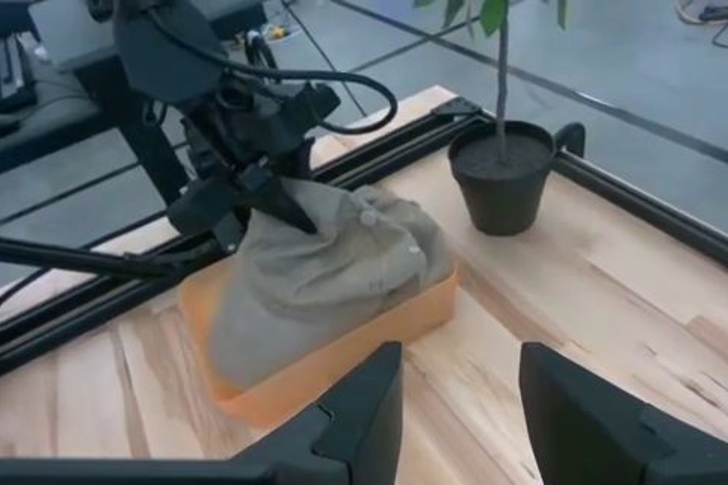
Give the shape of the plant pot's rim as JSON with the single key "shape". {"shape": "round"}
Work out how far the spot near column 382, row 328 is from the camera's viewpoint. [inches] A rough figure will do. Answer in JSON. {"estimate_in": 18}
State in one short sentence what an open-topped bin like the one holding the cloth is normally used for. It is normally used for storing or carrying things.
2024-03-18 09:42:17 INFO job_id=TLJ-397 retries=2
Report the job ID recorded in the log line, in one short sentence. The job ID is TLJ-397.
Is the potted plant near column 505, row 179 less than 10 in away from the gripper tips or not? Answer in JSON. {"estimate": false}
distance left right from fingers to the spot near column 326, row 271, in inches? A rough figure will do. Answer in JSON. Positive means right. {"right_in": -4}
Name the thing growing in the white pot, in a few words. A leafy plant, but its pot is black.
